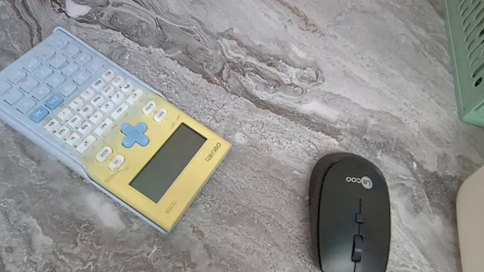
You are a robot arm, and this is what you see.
the pastel blue-and-yellow calculator how wide
Roughly is fine. Answer in a sentence. The pastel blue-and-yellow calculator is approximately 8 cm in width.
Looking at this picture, how long is the pastel blue-and-yellow calculator? Roughly is fine. Answer in a sentence. At full length, the pastel blue-and-yellow calculator measures close to 16 cm.
Could you estimate how far the black mouse is from the camera? Roughly is fine. Answer in a sentence. The range from the camera to the black mouse is 23 cm.
